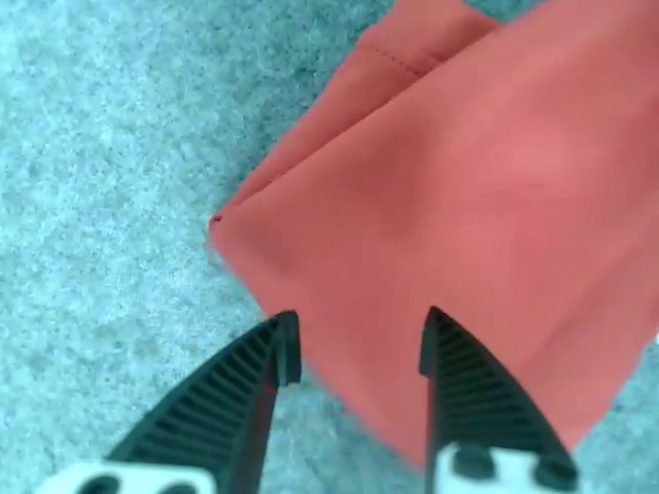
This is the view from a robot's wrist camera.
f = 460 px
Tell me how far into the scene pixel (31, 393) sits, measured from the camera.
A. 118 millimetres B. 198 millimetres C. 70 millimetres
B
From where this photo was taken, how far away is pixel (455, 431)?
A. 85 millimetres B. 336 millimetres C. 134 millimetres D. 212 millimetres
A
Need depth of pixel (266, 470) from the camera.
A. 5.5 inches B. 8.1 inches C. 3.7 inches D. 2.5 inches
B
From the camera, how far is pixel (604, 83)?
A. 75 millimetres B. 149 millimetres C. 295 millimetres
B
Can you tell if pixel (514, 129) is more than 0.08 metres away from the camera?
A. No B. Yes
B
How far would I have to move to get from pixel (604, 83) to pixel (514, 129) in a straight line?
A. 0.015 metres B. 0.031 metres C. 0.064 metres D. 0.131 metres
B
